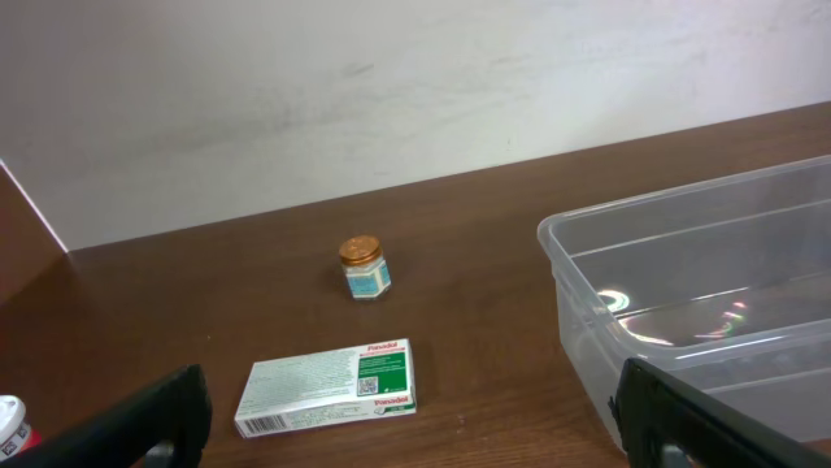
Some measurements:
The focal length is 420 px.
Q1. Compute the offset of the small gold-lidded jar from the fingertips (where they meet when closed) in the camera frame, x right, y down, z forward, in cm.
A1. (-5.0, -1.6, 29.7)

